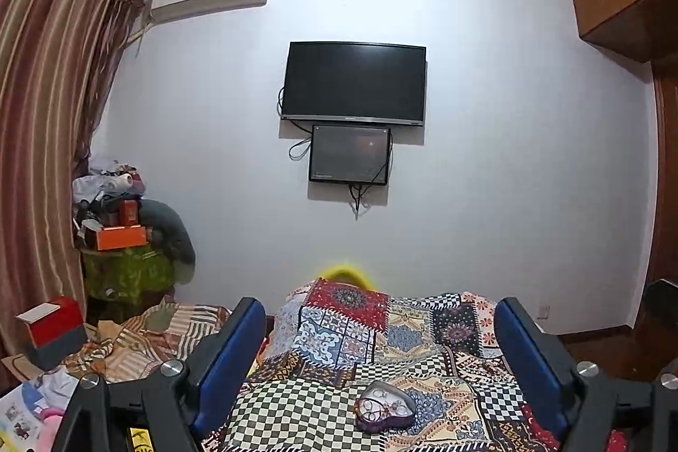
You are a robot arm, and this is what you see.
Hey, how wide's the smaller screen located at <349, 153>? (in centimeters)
The width of the smaller screen located at <349, 153> is 41.0 centimeters.
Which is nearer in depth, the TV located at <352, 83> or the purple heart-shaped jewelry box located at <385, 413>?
In this photo, of the TV located at <352, 83> and the purple heart-shaped jewelry box located at <385, 413>, the one closer to the camera is the purple heart-shaped jewelry box.
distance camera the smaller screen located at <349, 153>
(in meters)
The smaller screen located at <349, 153> lies at roughly 1.599 meters from the camera.
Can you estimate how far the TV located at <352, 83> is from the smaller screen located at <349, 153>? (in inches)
The estimated distance from the TV located at <352, 83> to the smaller screen located at <349, 153> is 14.4 inches.
